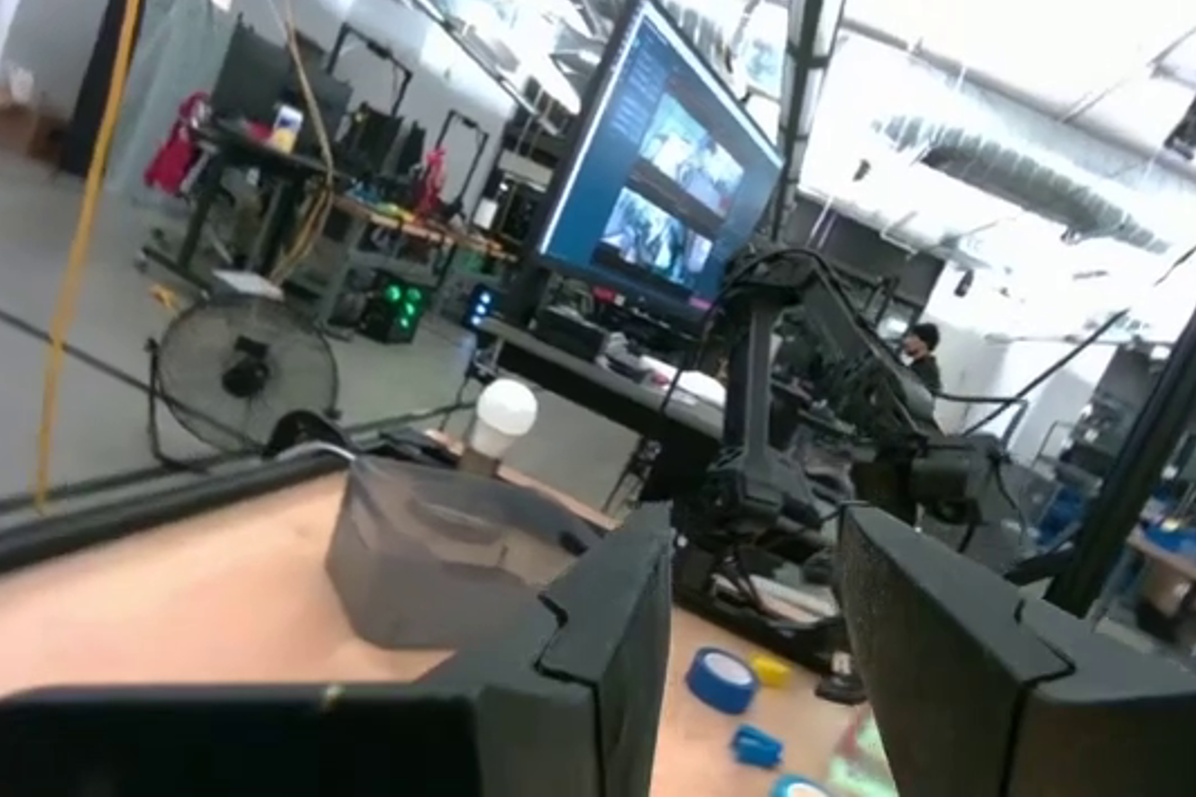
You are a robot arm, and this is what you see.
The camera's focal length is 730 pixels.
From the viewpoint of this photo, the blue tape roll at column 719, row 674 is 60.7 centimetres away.
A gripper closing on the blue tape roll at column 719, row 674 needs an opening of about 6.0 centimetres.
